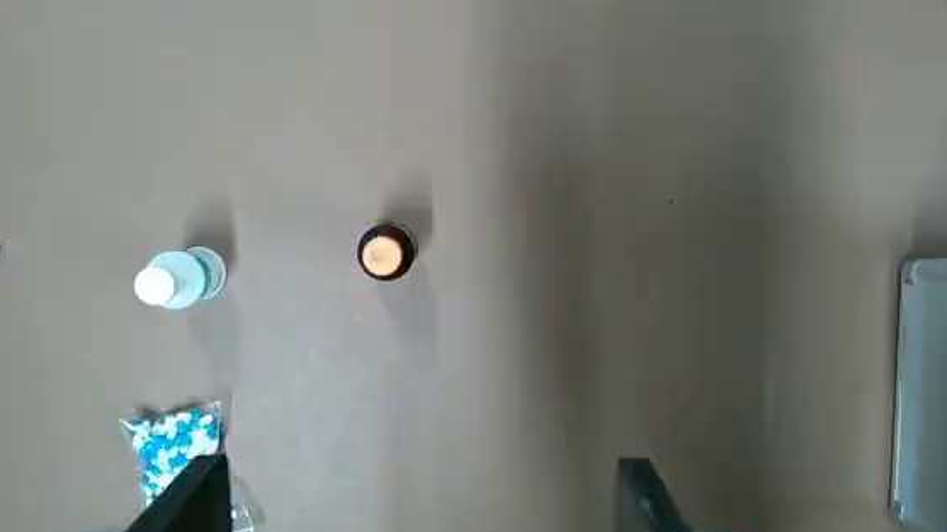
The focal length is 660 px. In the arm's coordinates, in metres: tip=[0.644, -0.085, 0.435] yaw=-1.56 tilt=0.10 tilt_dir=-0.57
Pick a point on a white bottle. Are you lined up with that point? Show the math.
White bottle: at (189, 277)
Spot straight below the gripper: (433, 290)
Offset right in the image ≈ -0.191 m
Offset up in the image ≈ 0.018 m
Image right, in the arm's axes = (cos(yaw), sin(yaw)) = (cos(-1.56), sin(-1.56)) = (0.011, -1.000)
Image up, in the arm's axes = (-sin(yaw), cos(yaw)) = (1.000, 0.011)
Move = offset right · image right + offset up · image up = -0.191 · (0.011, -1.000) + 0.018 · (1.000, 0.011) = (0.016, 0.191) m
New position = tip + move = (0.644, -0.085) + (0.016, 0.191) = (0.660, 0.106) m
Length of the move = √(0.016² + 0.191²) = 0.192 m
Lined up (within 0.02 m)? 0.192 ≥ 0.02, so no
